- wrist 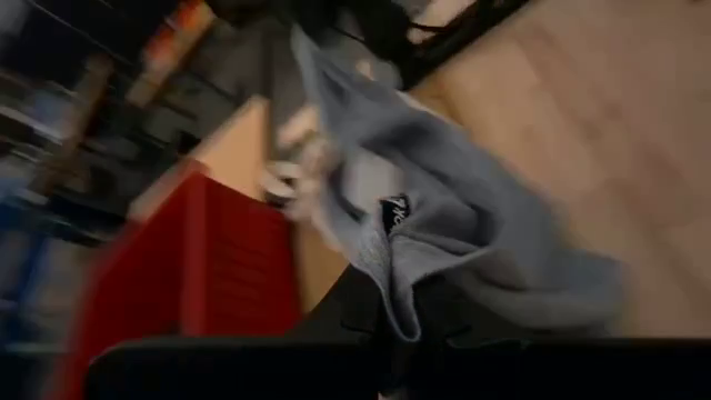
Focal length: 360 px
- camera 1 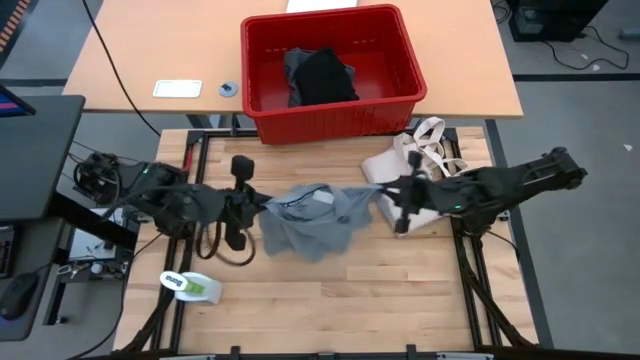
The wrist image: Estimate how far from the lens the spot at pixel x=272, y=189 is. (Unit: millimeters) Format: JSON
{"value_mm": 809}
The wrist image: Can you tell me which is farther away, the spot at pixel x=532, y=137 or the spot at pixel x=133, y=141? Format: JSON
{"value": "spot at pixel x=133, y=141"}
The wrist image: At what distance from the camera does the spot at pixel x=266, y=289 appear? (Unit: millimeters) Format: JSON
{"value_mm": 581}
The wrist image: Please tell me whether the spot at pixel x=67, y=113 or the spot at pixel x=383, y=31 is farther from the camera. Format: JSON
{"value": "spot at pixel x=67, y=113"}
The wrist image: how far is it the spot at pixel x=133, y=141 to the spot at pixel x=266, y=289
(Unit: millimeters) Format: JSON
{"value_mm": 3271}
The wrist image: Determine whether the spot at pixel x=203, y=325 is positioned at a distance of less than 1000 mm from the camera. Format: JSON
{"value": true}
